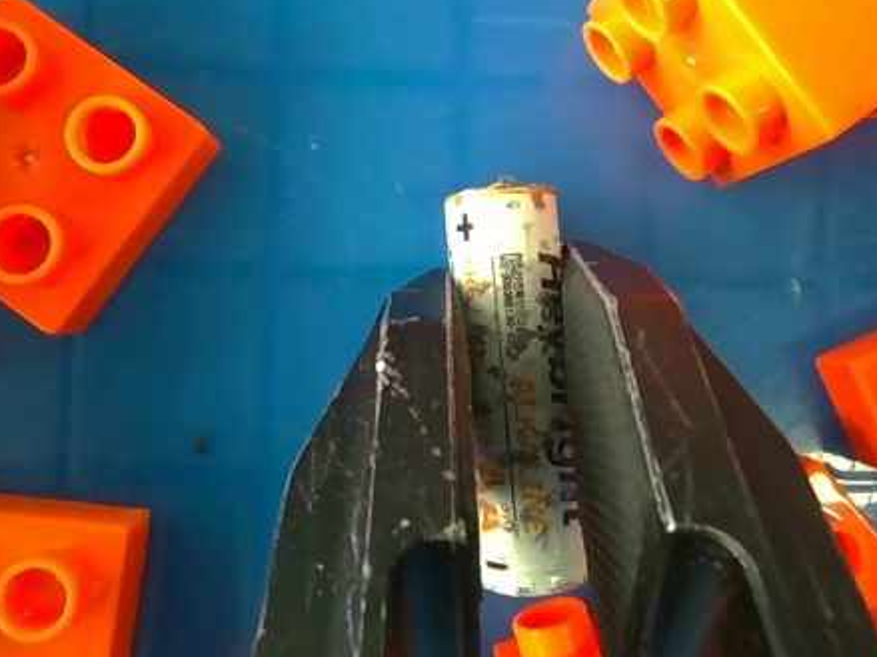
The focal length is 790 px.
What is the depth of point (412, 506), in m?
0.06
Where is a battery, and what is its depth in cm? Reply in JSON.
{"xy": [514, 386], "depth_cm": 9.6}
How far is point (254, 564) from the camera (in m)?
0.10
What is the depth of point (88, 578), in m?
0.09
